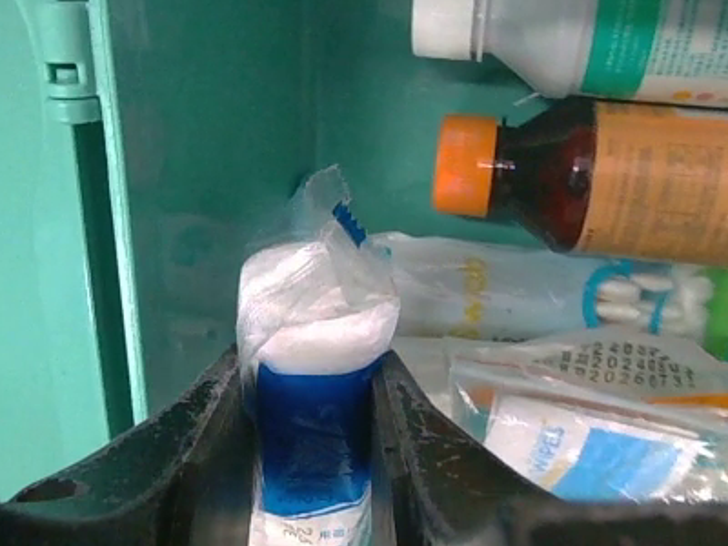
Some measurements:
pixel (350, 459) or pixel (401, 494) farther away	Pixel (350, 459).
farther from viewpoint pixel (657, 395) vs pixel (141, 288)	Pixel (657, 395).
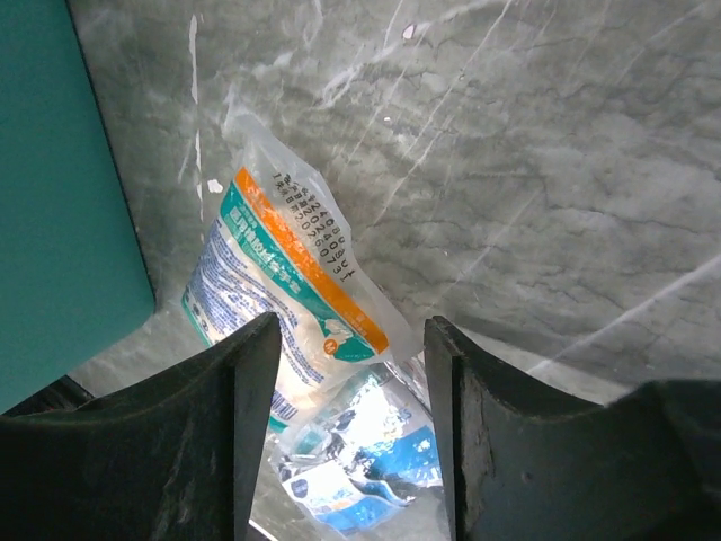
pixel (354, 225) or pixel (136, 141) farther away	Pixel (136, 141).
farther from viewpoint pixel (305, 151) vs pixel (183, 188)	Pixel (183, 188).
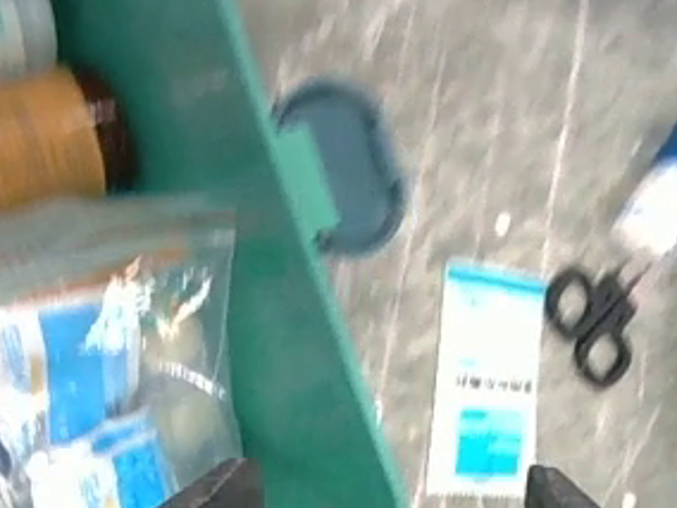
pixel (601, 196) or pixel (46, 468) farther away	Pixel (601, 196).
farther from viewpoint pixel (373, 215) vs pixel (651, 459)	Pixel (651, 459).
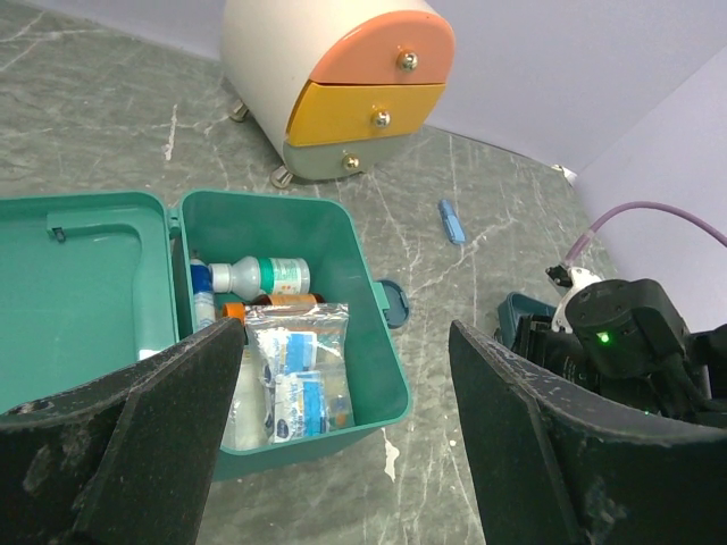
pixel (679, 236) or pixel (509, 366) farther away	Pixel (679, 236).
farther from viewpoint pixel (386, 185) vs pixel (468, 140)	Pixel (468, 140).
